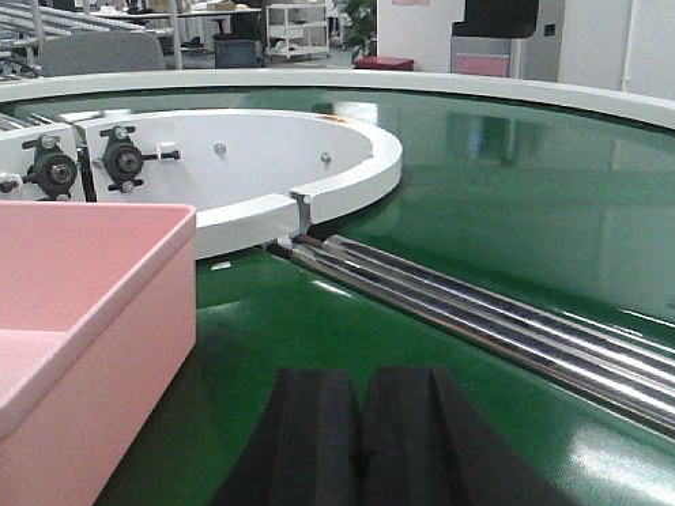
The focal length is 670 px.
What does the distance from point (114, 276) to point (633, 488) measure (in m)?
0.350

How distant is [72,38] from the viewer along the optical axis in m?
2.173

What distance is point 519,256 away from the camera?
24.61 inches

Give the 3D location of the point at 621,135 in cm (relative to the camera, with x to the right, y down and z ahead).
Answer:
(44.5, -18.5, 104.8)

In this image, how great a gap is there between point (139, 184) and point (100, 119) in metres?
0.115

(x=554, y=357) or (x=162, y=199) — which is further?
(x=162, y=199)

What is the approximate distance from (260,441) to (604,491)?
11.93 inches

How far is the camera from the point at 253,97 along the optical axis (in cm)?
146.7

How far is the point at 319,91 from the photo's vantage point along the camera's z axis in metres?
1.496

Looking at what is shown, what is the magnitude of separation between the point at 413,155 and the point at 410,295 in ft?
1.495

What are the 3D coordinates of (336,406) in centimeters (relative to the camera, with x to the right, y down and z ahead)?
(0.0, 2.3, 10.1)

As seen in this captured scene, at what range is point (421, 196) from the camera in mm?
799

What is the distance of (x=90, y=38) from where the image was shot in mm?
2204

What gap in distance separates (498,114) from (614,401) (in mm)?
876

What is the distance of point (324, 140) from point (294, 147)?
0.062 m

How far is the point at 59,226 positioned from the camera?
0.472m

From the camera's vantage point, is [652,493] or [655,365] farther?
[655,365]

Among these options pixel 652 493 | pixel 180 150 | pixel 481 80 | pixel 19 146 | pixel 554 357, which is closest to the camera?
pixel 652 493

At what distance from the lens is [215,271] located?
607 millimetres

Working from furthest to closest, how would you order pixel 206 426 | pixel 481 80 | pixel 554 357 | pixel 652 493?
pixel 481 80 → pixel 554 357 → pixel 206 426 → pixel 652 493

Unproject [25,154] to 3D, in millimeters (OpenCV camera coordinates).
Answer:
(-440, -140, 969)

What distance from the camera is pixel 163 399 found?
42.9 centimetres

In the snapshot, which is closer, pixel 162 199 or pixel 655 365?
pixel 655 365
